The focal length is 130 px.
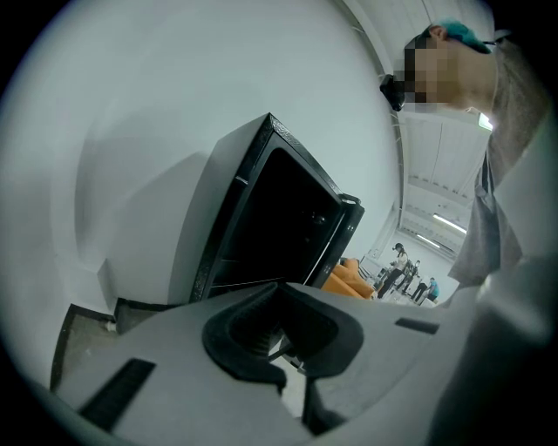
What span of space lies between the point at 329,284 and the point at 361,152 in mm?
1296

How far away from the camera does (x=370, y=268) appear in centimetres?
245.8

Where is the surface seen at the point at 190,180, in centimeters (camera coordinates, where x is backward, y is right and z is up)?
(-45.1, -34.5, 16.3)

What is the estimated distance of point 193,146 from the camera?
40.8cm

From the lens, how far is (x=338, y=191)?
1.179 feet

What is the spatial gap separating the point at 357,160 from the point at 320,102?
657 mm

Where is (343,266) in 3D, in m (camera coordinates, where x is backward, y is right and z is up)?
(-1.300, 0.701, -0.489)

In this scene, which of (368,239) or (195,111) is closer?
(195,111)

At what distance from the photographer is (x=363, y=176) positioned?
1181 millimetres

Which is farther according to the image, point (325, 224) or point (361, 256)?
point (361, 256)

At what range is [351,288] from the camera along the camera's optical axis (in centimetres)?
110.1

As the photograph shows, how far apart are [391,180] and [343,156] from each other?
1.848m

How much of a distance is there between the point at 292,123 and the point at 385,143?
1.569m

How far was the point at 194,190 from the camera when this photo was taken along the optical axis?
46.6 centimetres

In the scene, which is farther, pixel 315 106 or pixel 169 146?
pixel 315 106

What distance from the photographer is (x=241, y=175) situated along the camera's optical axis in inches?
7.14

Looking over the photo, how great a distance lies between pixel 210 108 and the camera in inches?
14.67
